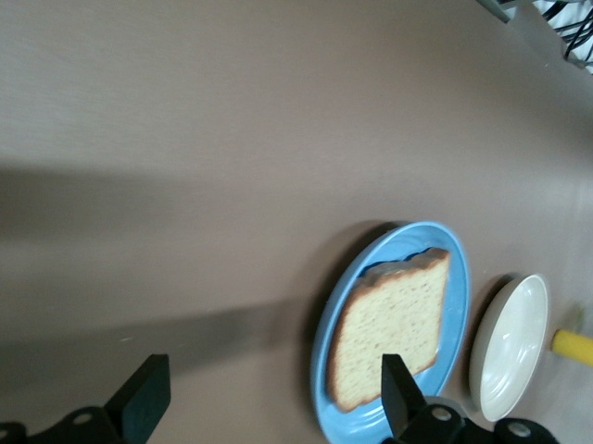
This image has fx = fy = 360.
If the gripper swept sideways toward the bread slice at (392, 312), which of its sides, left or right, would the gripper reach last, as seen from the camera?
Right
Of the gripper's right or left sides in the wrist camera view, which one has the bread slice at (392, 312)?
Right
